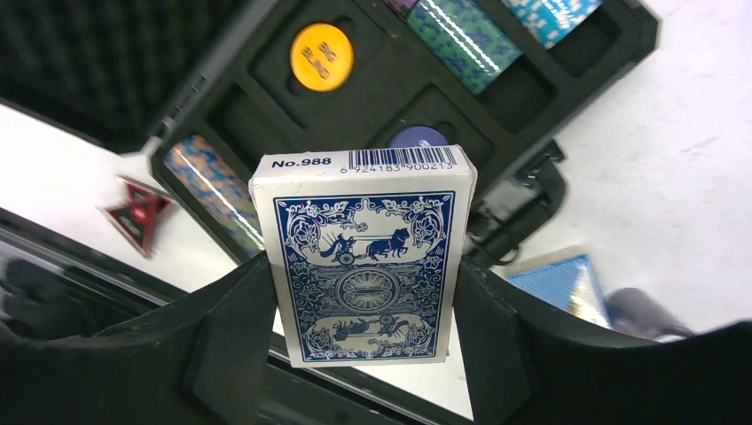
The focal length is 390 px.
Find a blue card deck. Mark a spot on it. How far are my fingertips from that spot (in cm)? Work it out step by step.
Where the fingertips would meet: pixel (365, 259), depth ≈ 14.9 cm
Blue card deck: pixel (361, 210), depth ≈ 11.7 cm
Forward = object depth − fingertip depth = 11.7 − 14.9 = -3.2 cm
Right of the fingertips ≈ -0.1 cm
Down from the fingertips ≈ -1.9 cm
Total distance = √(forward² + right² + down²) = √((-3.2)² + (-0.1)² + (-1.9)²) = 3.7 cm
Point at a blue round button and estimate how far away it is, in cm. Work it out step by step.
Pixel: (419, 135)
Opposite edges: (393, 137), (442, 135)
Apparent size = √((442 − 393)² + (137 − 135)²) = 49 px
True size ≈ 3.6 cm
Distance = focal length × true size / apparent size = 390 × 3.6 / 49 = 28.7 cm
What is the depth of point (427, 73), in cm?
26.1
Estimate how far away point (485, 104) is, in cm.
27.0
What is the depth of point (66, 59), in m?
0.27
